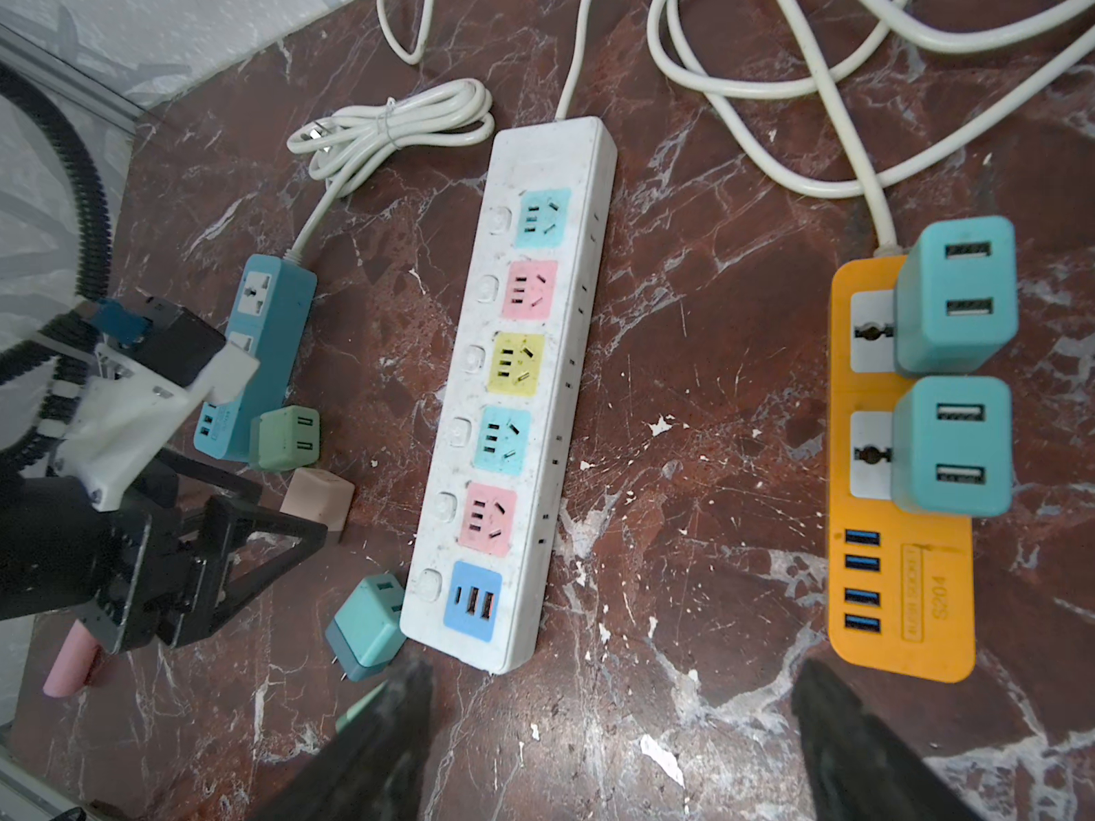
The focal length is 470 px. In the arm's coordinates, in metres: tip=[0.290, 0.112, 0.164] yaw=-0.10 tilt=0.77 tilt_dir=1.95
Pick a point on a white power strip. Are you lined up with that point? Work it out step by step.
White power strip: pixel (476, 586)
Where the gripper would land if lowered straight down: (730, 582)
Error right in the image: about -0.132 m
Error up in the image: about -0.003 m
Image right, in the arm's axes = (cos(yaw), sin(yaw)) = (cos(-0.10), sin(-0.10)) = (0.995, -0.100)
Image up, in the arm's axes = (-sin(yaw), cos(yaw)) = (0.100, 0.995)
Move = error right * image right + error up * image up = -0.132 * (0.995, -0.100) + (-0.003) * (0.100, 0.995) = (-0.132, 0.010) m
New position = tip + move = (0.290, 0.112) + (-0.132, 0.010) = (0.158, 0.122) m
Length of the move = sqrt((-0.132)^2 + 0.010^2) = 0.132 m
Lined up (within 0.02 m)? 0.132 >= 0.02, so no
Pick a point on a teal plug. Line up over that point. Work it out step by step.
Teal plug: pixel (952, 414)
Where the gripper would land if lowered straight down: (730, 582)
Error right in the image: about 0.085 m
Error up in the image: about 0.060 m
Image right, in the arm's axes = (cos(yaw), sin(yaw)) = (cos(-0.10), sin(-0.10)) = (0.995, -0.100)
Image up, in the arm's axes = (-sin(yaw), cos(yaw)) = (0.100, 0.995)
Move = error right * image right + error up * image up = 0.085 * (0.995, -0.100) + 0.060 * (0.100, 0.995) = (0.091, 0.051) m
New position = tip + move = (0.290, 0.112) + (0.091, 0.051) = (0.381, 0.163) m
Length of the move = sqrt(0.091^2 + 0.051^2) = 0.104 m
Lined up before moving (within 0.02 m)? 0.104 >= 0.02, so no
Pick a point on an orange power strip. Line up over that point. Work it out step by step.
Orange power strip: pixel (897, 557)
Where the gripper would land if lowered straight down: (730, 582)
Error right in the image: about 0.071 m
Error up in the image: about 0.016 m
Image right, in the arm's axes = (cos(yaw), sin(yaw)) = (cos(-0.10), sin(-0.10)) = (0.995, -0.100)
Image up, in the arm's axes = (-sin(yaw), cos(yaw)) = (0.100, 0.995)
Move = error right * image right + error up * image up = 0.071 * (0.995, -0.100) + 0.016 * (0.100, 0.995) = (0.072, 0.009) m
New position = tip + move = (0.290, 0.112) + (0.072, 0.009) = (0.362, 0.121) m
Length of the move = sqrt(0.072^2 + 0.009^2) = 0.073 m
Lined up before moving (within 0.02 m)? 0.073 >= 0.02, so no
